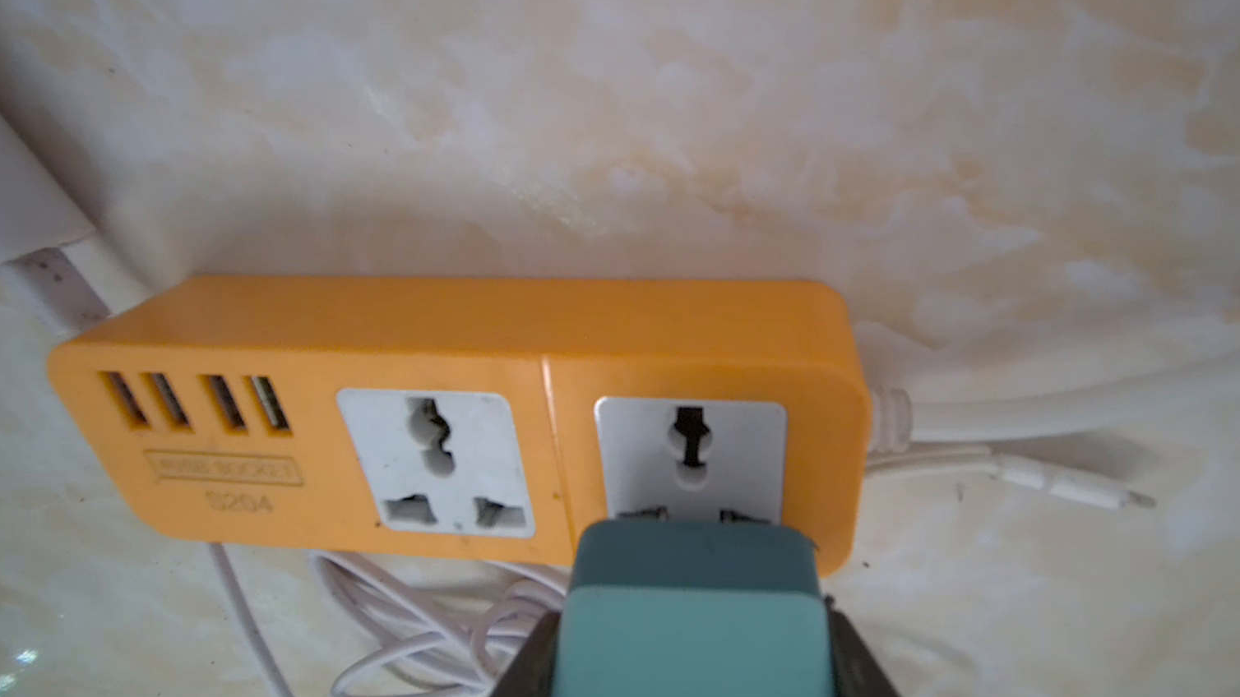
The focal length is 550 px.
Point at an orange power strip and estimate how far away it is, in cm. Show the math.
Position in the image: (468, 413)
Edges: (67, 406), (868, 428)
Apparent size = √((868 - 67)² + (428 - 406)²) = 801 px
Real size ≈ 15.3 cm
Depth = focal length · real size / apparent size = 550 · 15.3 / 801 = 10.5 cm
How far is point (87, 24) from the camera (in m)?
0.10
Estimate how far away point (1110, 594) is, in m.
0.14
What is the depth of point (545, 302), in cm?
10.8
